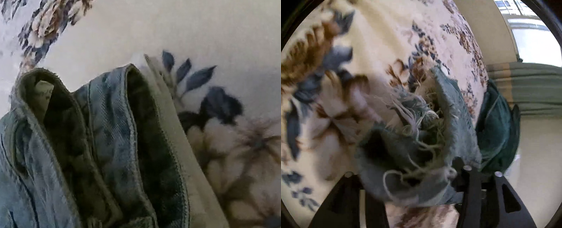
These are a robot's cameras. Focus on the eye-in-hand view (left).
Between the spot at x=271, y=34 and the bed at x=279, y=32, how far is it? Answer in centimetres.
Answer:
0.7 centimetres
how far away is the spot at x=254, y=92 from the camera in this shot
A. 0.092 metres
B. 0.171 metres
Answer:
B.
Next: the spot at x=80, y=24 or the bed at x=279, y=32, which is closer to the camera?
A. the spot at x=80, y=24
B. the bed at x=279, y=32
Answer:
B.
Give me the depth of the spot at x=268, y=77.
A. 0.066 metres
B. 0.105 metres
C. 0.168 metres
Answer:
C.
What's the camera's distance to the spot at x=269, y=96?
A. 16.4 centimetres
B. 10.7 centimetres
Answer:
A.
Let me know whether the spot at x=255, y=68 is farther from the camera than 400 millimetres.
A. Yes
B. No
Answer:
B.
